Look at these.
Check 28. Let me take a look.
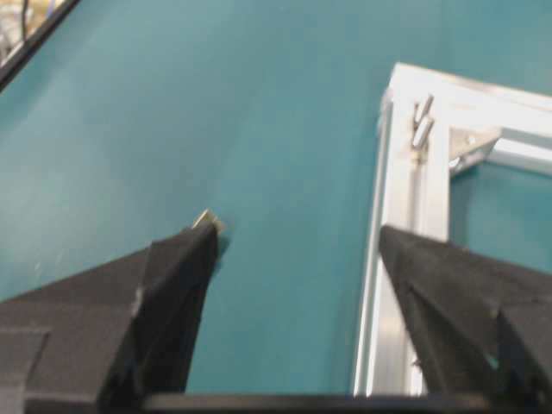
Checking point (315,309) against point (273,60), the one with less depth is point (315,309).
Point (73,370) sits 0.067 m from the camera.
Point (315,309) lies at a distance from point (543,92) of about 0.207 m.
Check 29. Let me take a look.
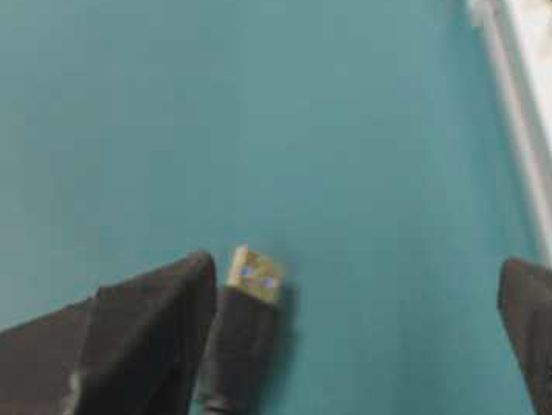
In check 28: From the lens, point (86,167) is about 0.275 m away.
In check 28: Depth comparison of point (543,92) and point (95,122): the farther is point (543,92).
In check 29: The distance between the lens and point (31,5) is 0.310 m.
